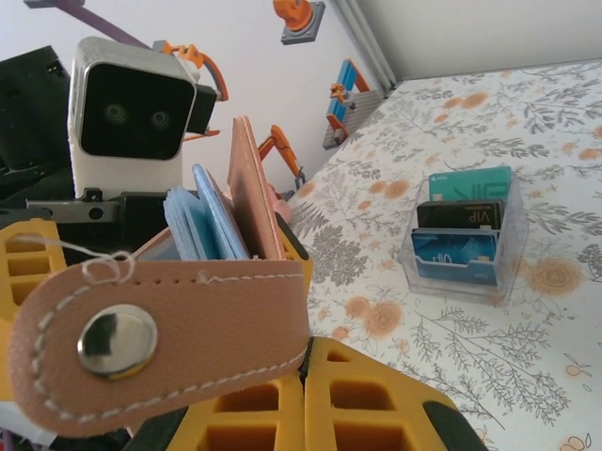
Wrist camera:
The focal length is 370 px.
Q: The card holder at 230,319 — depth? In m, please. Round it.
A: 0.06 m.
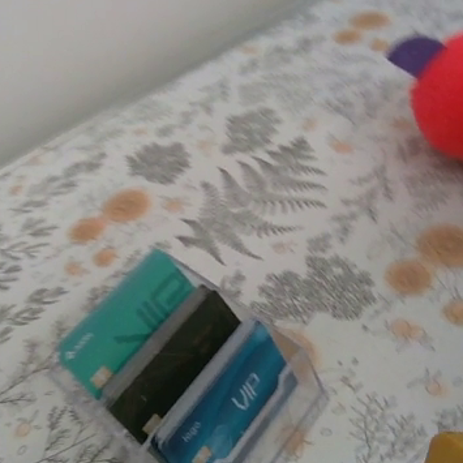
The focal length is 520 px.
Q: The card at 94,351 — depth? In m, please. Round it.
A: 0.28 m.
